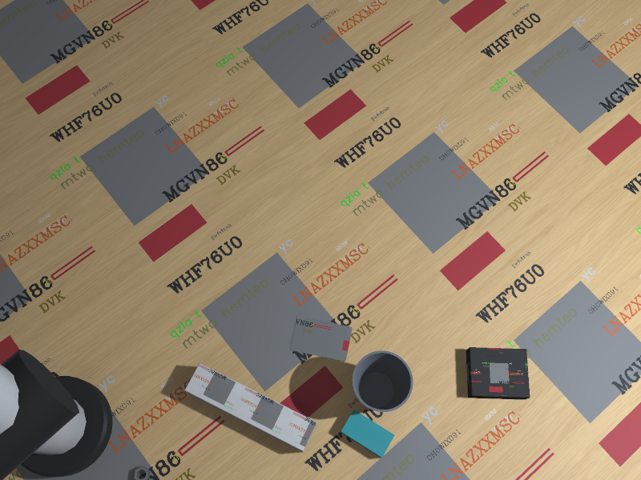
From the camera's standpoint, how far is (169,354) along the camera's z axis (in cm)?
103.1

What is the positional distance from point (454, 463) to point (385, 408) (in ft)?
0.464

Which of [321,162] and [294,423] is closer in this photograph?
[294,423]

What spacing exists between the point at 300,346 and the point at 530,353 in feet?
1.142

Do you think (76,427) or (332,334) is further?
(332,334)

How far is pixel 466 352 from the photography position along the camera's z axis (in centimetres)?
103.2

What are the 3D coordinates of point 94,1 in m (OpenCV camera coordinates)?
(-0.410, -0.433, 1.241)

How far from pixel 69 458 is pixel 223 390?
229 mm

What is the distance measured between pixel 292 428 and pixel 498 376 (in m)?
0.309

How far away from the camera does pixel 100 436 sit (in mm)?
957

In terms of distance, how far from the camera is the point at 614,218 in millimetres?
1112

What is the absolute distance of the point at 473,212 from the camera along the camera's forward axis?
1.113m

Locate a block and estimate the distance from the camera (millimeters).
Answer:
(367, 434), 975 millimeters

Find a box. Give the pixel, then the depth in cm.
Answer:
(497, 373), 100.0 cm

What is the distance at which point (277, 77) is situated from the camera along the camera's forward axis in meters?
1.193

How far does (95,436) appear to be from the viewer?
37.67 inches

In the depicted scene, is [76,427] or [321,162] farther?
[321,162]

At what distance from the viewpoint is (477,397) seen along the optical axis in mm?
1002

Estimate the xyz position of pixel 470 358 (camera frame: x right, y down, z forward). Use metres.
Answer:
(0.220, 0.173, 1.007)
